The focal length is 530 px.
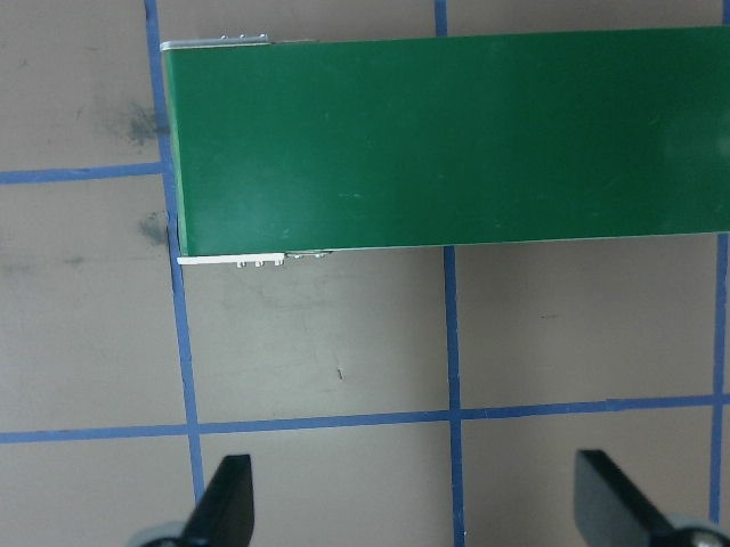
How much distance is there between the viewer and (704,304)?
468 millimetres

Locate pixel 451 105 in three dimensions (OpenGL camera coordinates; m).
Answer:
(0.058, 0.120, -0.384)

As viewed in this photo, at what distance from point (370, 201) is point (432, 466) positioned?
0.259 m

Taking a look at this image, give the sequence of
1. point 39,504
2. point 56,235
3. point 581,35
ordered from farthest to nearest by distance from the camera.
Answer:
point 39,504, point 56,235, point 581,35

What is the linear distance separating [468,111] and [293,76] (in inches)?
5.07

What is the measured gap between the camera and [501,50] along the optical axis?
381 mm

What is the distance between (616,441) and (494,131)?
308mm

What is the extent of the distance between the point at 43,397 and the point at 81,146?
22.9cm

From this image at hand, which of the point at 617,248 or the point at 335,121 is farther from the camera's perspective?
the point at 617,248

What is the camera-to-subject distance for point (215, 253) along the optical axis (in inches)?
15.46

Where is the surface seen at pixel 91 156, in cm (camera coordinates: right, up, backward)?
(-24.1, 9.8, -45.3)

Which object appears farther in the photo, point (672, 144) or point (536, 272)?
point (536, 272)

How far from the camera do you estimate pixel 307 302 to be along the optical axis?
46.9 cm

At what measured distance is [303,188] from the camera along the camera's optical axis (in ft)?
1.275

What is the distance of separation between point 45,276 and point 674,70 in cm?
54.0

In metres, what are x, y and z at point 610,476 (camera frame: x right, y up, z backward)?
(0.058, -0.050, -0.127)

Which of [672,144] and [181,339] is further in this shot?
[181,339]

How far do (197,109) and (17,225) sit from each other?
0.704 ft

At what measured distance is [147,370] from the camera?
0.476m

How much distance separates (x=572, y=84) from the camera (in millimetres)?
385

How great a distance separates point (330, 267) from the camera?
465 mm

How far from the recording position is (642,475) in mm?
487

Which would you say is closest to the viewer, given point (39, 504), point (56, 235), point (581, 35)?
point (581, 35)
